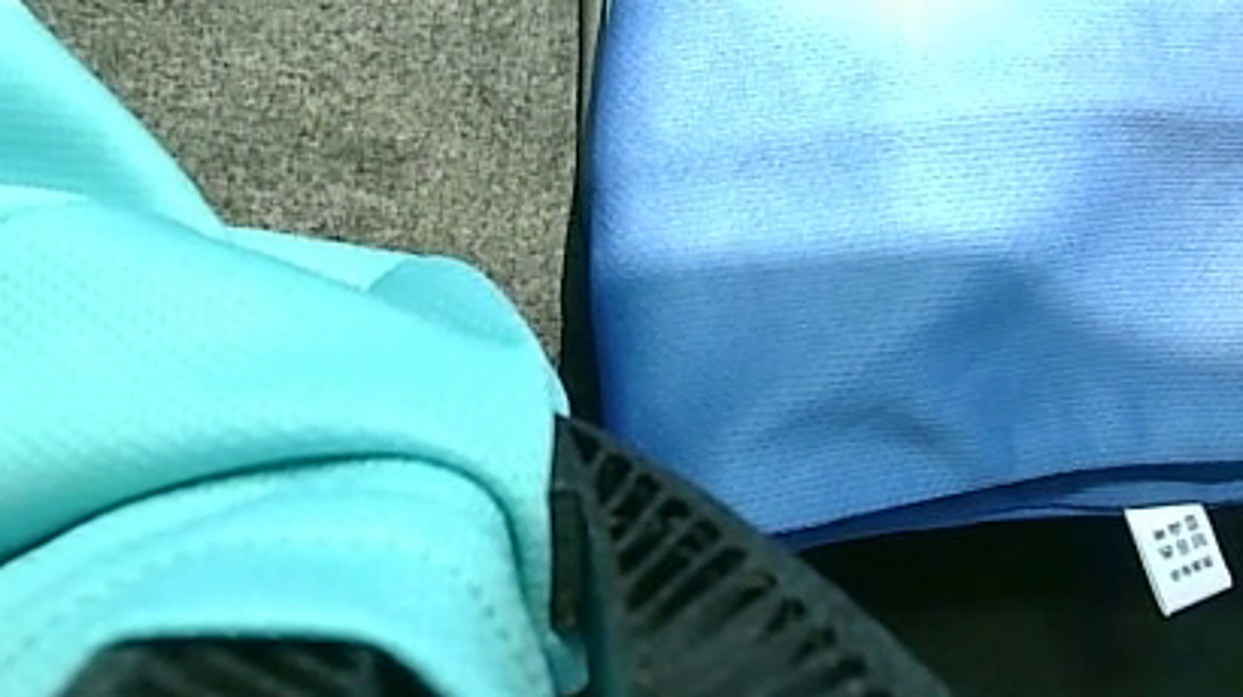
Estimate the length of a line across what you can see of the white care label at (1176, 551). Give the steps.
Actual span ≈ 1.3 cm
Edge pixels: (1143, 565), (1213, 537)
Span in the image = √((1213 - 1143)² + (565 - 537)²) = 75 px
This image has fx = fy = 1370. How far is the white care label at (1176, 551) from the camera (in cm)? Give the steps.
Depth = focal length · actual span / span in the image = 1370 · 1.3 / 75 = 23.7 cm
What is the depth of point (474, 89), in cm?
26.9
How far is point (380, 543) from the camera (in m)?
0.109
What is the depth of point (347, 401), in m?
0.123
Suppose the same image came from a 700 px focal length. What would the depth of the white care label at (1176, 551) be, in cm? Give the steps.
Depth = focal length · actual span / span in the image = 700 · 1.3 / 75 = 12.1 cm
